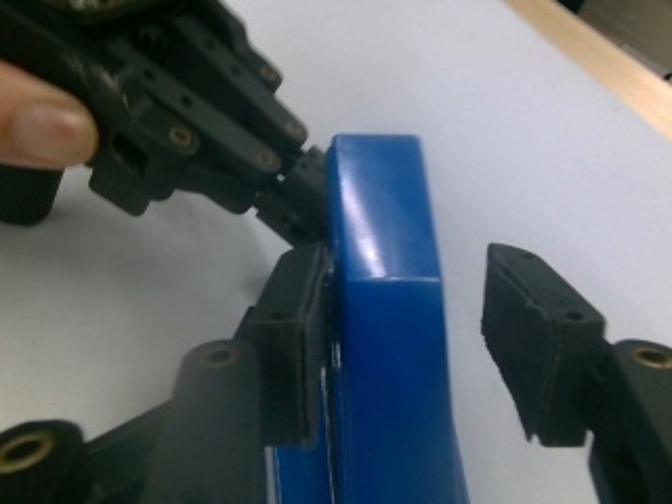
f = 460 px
pixel x=467, y=150 farther than pixel x=439, y=460 by: 0.155 metres
pixel x=559, y=38 depth estimate: 0.365 metres
lens-to-pixel x=639, y=299 distance: 0.185 metres
